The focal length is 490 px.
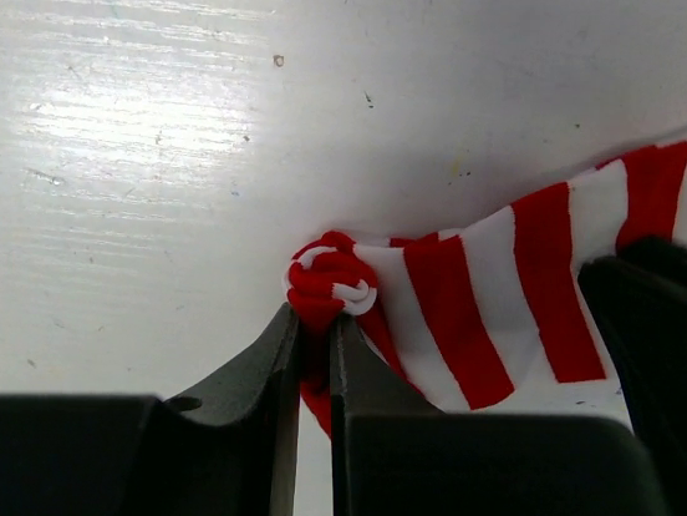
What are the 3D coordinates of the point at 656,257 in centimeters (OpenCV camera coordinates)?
(9.2, 0.0, 14.2)

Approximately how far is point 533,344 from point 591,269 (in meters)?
0.034

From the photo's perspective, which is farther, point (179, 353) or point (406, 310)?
point (179, 353)

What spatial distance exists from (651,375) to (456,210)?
2.71 inches

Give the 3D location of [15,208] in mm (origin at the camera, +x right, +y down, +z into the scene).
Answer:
(-100, -15, 146)

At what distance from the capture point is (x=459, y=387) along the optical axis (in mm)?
166

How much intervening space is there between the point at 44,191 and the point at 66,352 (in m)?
0.064

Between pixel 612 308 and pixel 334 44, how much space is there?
0.343 feet

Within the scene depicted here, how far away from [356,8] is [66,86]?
7.9cm

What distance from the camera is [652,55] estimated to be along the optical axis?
0.412 feet

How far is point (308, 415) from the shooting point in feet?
0.629

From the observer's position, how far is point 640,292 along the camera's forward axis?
0.423 feet

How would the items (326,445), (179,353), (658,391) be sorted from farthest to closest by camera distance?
(326,445)
(179,353)
(658,391)

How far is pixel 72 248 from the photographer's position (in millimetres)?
153

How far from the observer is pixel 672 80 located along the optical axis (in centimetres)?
12.9

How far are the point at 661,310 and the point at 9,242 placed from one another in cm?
19.1

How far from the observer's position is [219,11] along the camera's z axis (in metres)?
0.119

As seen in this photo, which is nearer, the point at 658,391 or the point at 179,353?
the point at 658,391

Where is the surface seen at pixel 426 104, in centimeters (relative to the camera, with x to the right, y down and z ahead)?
(2.2, -4.2, 13.2)

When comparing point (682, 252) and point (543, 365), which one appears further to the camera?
point (543, 365)

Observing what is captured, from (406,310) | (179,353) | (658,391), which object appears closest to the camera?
(658,391)

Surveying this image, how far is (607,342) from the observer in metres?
0.140

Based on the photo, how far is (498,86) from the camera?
0.425 ft
